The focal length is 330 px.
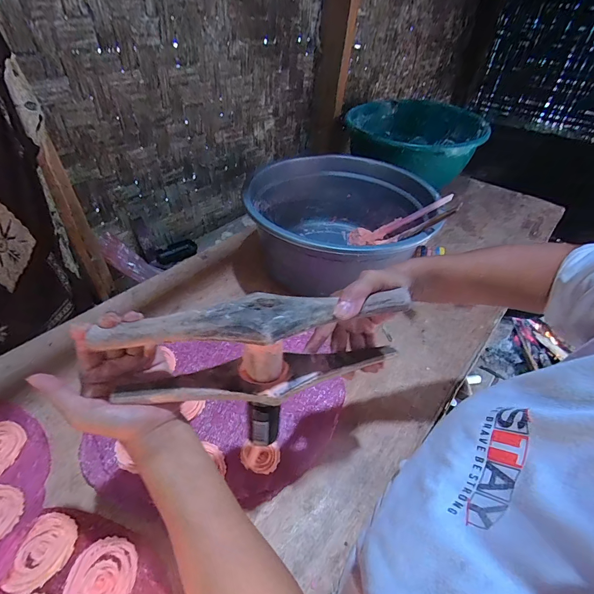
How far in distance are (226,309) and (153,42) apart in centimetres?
68.9

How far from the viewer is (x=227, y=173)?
3.248 ft

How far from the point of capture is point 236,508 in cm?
29.9

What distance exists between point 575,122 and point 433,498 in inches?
74.66

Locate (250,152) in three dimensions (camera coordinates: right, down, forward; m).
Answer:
(-0.141, -0.427, 1.023)

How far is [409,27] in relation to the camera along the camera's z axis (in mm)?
1219

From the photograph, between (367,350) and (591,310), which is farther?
(367,350)

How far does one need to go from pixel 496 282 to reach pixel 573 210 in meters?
1.680

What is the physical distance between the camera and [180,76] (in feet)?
2.504

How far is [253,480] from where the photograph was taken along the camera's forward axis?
0.436 metres

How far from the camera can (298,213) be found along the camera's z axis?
0.952 metres

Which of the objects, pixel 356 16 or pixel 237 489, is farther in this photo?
pixel 356 16

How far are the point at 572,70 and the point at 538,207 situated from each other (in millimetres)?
905

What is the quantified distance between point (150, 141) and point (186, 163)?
0.363ft

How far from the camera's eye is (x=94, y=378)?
305mm

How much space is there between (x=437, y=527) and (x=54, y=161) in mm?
743

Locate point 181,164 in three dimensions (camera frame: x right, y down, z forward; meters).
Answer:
(-0.299, -0.336, 0.872)

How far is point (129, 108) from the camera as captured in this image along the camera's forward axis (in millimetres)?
717

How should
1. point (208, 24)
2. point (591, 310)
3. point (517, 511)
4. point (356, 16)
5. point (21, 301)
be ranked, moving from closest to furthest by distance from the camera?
point (517, 511) < point (591, 310) < point (21, 301) < point (208, 24) < point (356, 16)

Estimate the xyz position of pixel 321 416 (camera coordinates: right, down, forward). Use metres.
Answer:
(0.037, 0.193, 0.515)

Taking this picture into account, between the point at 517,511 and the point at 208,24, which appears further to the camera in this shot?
the point at 208,24

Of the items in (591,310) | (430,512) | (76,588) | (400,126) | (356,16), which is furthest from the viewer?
(400,126)

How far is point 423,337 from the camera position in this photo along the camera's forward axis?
0.649m
